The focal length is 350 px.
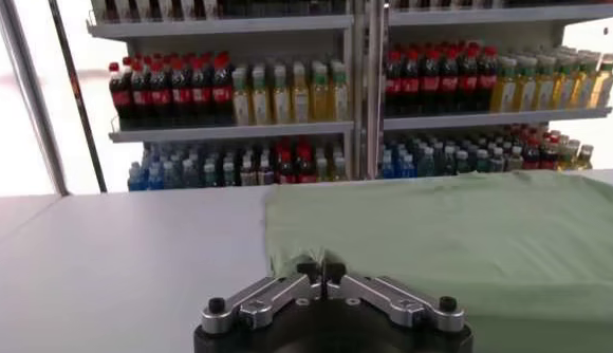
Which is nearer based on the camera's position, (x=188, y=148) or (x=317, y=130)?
(x=317, y=130)

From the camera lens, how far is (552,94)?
1.296 metres

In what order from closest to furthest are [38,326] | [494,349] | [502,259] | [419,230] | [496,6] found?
[494,349]
[38,326]
[502,259]
[419,230]
[496,6]

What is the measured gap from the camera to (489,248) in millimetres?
400

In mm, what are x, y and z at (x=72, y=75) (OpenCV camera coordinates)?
(-734, -316, 1074)

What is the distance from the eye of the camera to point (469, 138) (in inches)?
59.88

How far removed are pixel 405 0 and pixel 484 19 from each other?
276mm

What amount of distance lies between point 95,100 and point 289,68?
107.5 cm

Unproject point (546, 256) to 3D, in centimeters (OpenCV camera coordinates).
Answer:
(26.3, 8.7, 38.1)

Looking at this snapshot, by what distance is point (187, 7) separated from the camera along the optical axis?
3.715 feet

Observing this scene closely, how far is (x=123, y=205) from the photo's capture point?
53.1 cm

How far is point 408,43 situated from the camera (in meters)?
1.466

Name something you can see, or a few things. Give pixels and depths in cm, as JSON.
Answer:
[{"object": "shirt", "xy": [437, 238], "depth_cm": 42.7}]

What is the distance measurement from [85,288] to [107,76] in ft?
5.232

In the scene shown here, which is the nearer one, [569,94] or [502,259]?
[502,259]

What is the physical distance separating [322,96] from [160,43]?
739 mm

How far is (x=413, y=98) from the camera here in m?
1.281

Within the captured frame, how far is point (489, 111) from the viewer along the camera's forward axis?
1324 millimetres
